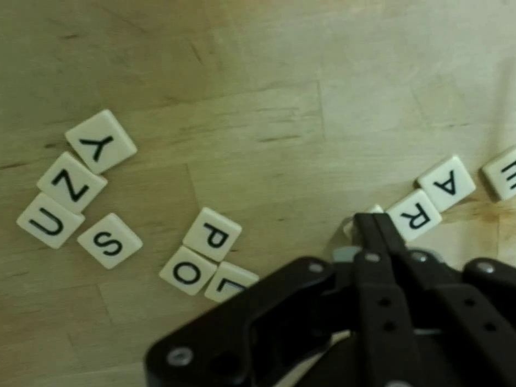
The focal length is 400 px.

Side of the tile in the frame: left.
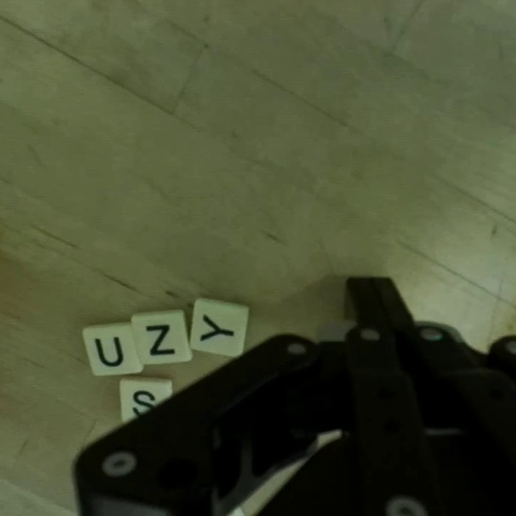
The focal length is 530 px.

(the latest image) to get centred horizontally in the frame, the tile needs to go right.
